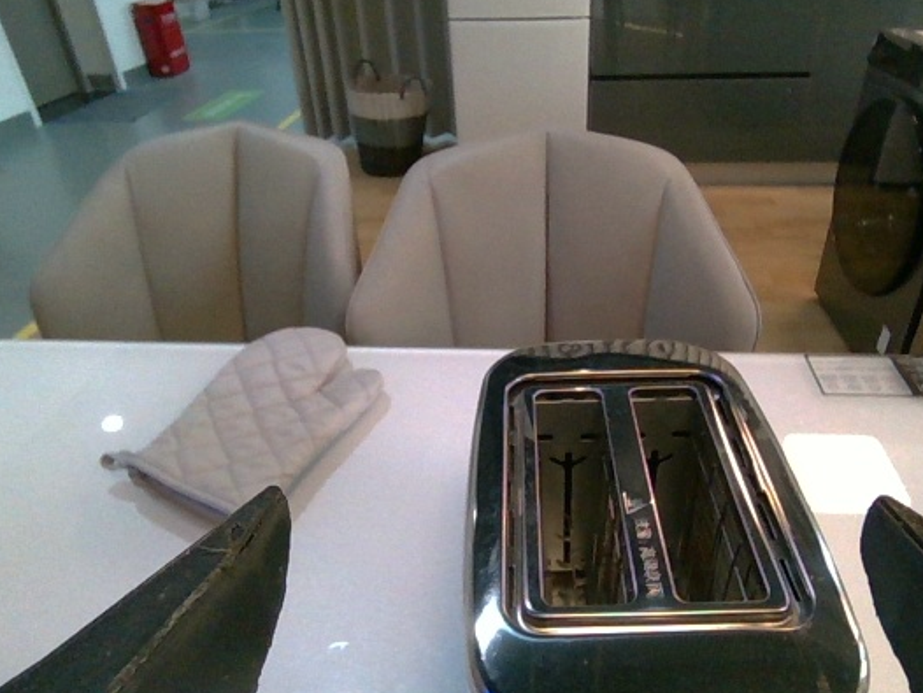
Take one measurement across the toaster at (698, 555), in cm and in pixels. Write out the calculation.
Real size ~ 14.8 cm
Edge pixels: (467, 555), (829, 555)
Apparent size = 829 - 467 = 362 px
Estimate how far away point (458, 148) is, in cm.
88.9
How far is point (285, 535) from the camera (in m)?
0.098
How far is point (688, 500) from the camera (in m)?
0.410
